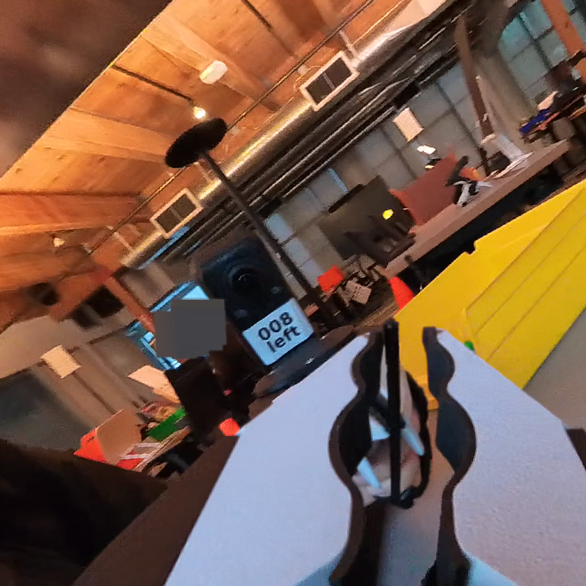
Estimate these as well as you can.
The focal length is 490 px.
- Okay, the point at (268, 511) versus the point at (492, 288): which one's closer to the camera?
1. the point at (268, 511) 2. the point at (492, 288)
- 1
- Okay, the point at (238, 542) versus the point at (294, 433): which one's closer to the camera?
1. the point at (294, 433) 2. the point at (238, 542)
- 2
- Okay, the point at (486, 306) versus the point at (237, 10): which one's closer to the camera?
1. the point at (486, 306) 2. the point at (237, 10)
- 1
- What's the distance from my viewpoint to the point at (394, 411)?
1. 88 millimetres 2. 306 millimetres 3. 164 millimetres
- 3
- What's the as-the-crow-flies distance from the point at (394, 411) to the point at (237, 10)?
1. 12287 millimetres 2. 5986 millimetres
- 2
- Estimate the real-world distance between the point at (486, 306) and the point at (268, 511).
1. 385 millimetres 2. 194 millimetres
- 1
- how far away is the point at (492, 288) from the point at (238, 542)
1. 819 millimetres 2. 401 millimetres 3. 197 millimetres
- 2
